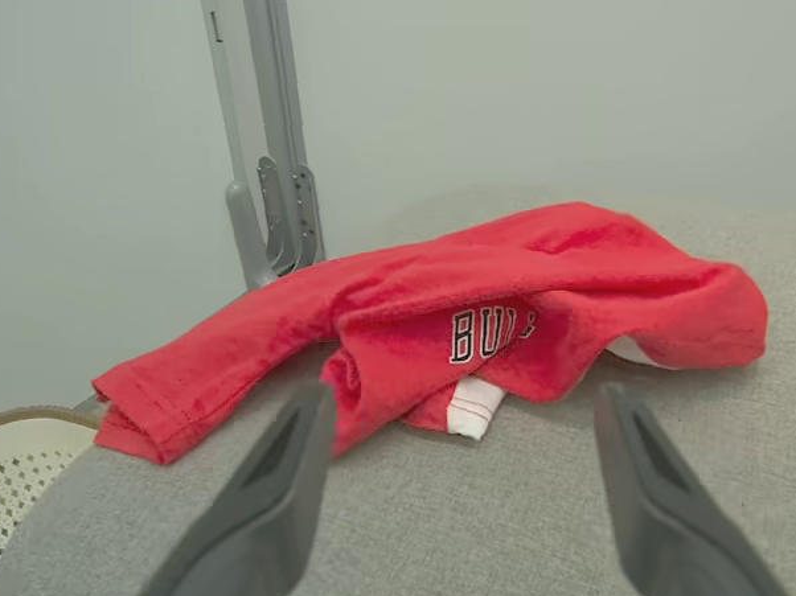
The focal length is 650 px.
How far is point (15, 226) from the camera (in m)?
0.649
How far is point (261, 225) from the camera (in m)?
0.994
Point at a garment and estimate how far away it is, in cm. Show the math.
Position in the image: (459, 299)
Edge pixels: (111, 405), (737, 265)
Size in the image = sqrt((737 - 111)**2 + (405 - 265)**2) = 641 px
Real size ~ 29.6 cm
Distance from the camera = focal length * real size / size in the image = 650 * 29.6 / 641 = 30.0 cm
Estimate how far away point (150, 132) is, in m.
0.767
